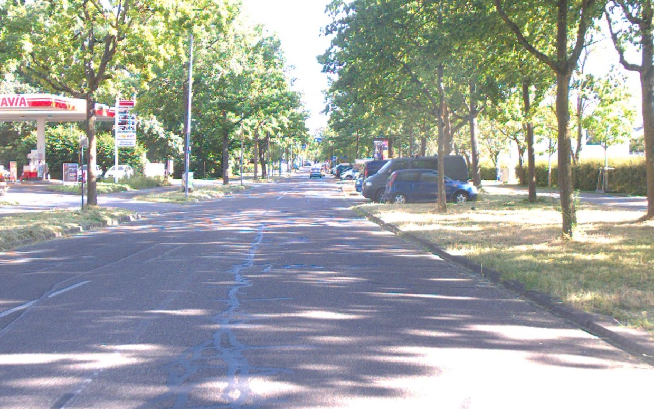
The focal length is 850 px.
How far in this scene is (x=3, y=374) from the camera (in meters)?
6.51

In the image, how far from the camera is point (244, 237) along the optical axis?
1920 centimetres

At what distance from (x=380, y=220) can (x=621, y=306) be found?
1620 cm

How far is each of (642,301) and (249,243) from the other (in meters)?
9.69

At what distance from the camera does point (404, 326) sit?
27.7 feet

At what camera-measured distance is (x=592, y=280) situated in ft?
36.6

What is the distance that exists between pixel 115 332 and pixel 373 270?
579cm

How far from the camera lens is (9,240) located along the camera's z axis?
62.2 feet

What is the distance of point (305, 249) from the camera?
16.4 meters

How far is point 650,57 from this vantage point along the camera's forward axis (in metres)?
26.6

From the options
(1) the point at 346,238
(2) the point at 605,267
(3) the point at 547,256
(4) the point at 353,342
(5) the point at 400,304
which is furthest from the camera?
(1) the point at 346,238

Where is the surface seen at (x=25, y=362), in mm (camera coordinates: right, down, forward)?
(-2407, 1201, 6792)

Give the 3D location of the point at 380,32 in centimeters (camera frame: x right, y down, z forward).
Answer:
(158, -486, 2521)

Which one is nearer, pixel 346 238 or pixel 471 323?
pixel 471 323

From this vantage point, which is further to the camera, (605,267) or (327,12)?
(327,12)

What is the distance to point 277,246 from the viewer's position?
679 inches

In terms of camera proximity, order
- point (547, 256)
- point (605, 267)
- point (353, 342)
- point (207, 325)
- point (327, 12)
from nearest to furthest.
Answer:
point (353, 342) < point (207, 325) < point (605, 267) < point (547, 256) < point (327, 12)

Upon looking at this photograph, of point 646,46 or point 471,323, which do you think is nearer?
point 471,323

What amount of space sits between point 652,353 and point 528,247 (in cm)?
857

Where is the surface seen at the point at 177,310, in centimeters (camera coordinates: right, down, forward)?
(-160, 108, 917)

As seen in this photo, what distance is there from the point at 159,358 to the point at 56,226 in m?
17.0

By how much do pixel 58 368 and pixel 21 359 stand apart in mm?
585

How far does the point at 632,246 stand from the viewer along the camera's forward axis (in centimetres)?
1570
